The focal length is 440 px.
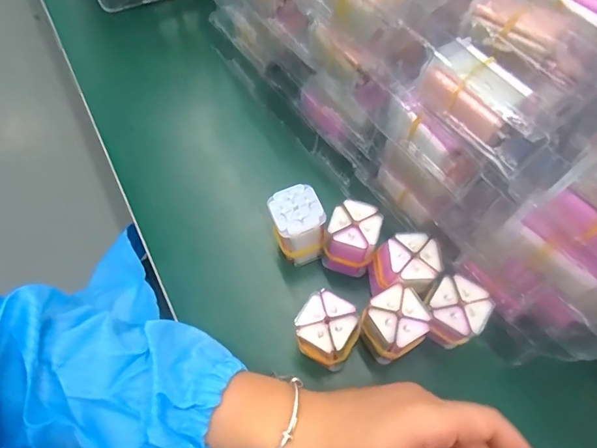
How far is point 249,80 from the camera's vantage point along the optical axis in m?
0.426

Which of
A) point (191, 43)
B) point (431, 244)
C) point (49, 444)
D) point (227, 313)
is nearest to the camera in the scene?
point (49, 444)

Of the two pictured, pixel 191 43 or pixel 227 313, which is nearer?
pixel 227 313

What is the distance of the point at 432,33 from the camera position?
0.909ft

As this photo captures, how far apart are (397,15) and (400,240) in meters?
0.143

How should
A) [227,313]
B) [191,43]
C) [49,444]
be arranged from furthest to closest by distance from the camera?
[191,43] > [227,313] > [49,444]

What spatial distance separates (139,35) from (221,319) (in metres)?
0.332

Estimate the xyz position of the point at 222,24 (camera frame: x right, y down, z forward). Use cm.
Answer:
(-7.2, -19.0, 41.5)

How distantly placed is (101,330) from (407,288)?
0.636 ft

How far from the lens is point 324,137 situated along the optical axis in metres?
0.360

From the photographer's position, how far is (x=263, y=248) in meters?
0.348

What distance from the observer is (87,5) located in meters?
0.468

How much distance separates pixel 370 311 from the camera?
0.264m

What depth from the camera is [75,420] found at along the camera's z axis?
0.240 meters

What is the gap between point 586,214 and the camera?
8.40 inches

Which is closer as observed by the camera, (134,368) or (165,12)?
(134,368)

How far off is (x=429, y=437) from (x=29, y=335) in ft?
0.744

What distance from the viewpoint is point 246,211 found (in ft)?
1.195

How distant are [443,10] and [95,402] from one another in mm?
309

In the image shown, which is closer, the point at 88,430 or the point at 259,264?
the point at 88,430

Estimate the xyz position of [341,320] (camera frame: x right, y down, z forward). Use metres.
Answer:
(0.026, 0.058, 0.264)

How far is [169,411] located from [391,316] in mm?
139

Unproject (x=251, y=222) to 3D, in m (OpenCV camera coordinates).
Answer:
(-0.039, -0.001, 0.359)
